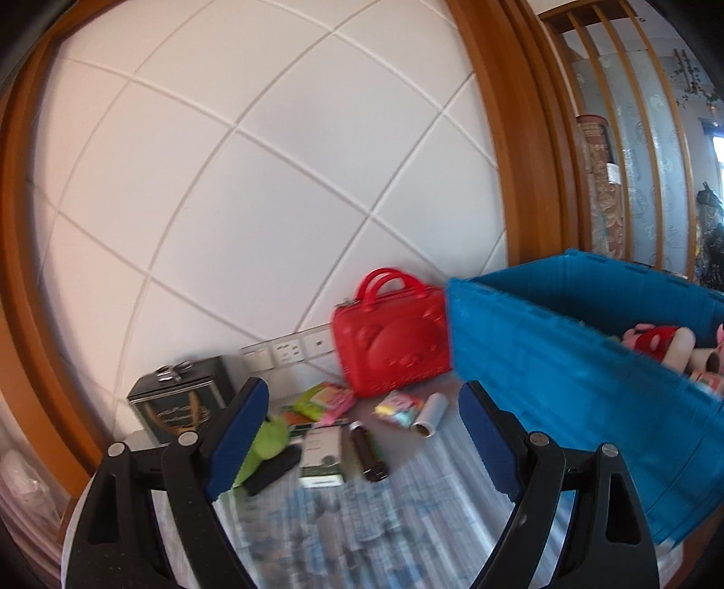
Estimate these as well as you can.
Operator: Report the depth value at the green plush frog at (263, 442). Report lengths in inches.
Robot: 18.3 inches or so.
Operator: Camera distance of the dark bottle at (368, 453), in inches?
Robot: Roughly 17.9 inches.
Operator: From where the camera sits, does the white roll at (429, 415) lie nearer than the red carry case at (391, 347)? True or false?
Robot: true
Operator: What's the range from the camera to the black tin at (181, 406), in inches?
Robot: Looks like 20.8 inches.
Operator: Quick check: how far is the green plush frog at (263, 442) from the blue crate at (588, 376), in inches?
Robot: That's roughly 20.8 inches.
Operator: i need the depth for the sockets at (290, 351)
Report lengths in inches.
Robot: I'd estimate 27.7 inches.
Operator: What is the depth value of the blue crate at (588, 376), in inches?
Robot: The camera is 8.3 inches from the blue crate at (588, 376).
